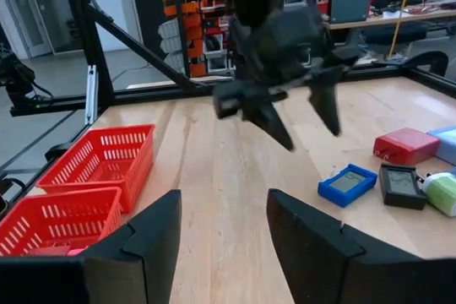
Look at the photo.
**Question:** Pushed sideways the long way to the frame's border, which border does the red block at pixel (404, 147) hit, right or left?
**Answer:** Left

**Question:** Which side of the blue block at pixel (452, 134) would you tap to send it away from the middle of the picture, left or right?
**Answer:** Left

